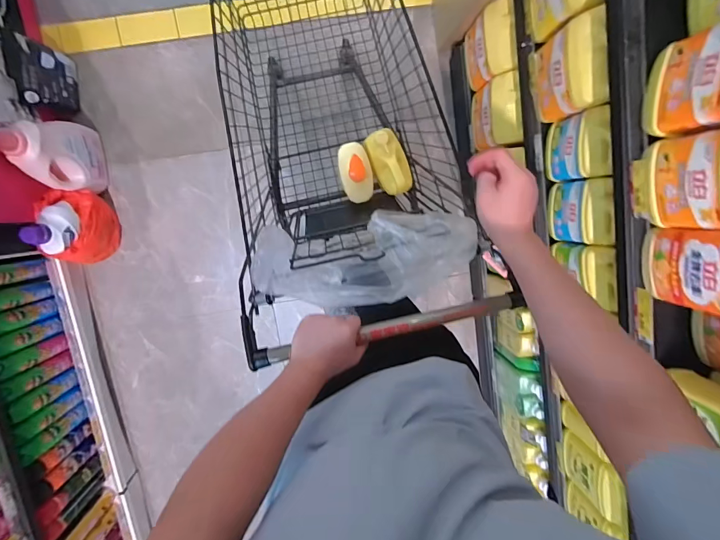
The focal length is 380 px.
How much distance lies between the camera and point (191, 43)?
4.090ft

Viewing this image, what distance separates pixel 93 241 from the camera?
120.1 centimetres

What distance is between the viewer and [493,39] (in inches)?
41.06

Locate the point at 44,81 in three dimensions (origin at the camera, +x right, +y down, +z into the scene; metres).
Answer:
(-1.003, -0.602, 1.186)

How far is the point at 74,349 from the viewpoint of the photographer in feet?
4.186

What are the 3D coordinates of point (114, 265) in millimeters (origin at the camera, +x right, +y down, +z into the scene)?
(-966, -21, 1484)

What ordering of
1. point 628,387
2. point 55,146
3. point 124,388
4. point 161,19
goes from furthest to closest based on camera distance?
point 124,388 → point 161,19 → point 55,146 → point 628,387

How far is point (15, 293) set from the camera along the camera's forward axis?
1.079 meters

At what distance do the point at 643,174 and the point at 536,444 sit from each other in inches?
34.92

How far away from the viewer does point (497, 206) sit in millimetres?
493

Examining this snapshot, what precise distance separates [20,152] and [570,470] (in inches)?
67.83

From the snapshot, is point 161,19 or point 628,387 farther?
point 161,19

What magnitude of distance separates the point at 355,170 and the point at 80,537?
1.420 meters

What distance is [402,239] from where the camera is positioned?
57.7 centimetres

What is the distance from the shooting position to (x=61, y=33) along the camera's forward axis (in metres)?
1.259

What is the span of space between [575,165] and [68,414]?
5.293 feet

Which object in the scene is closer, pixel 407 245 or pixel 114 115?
pixel 407 245

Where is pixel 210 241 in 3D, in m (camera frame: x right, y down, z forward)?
(-0.568, -0.109, 1.428)

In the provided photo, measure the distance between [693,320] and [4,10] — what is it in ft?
6.384

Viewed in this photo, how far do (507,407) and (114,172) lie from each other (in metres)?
1.608

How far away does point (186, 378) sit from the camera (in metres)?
1.480

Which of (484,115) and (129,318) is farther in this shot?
(129,318)

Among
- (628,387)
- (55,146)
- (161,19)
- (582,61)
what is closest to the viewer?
(628,387)
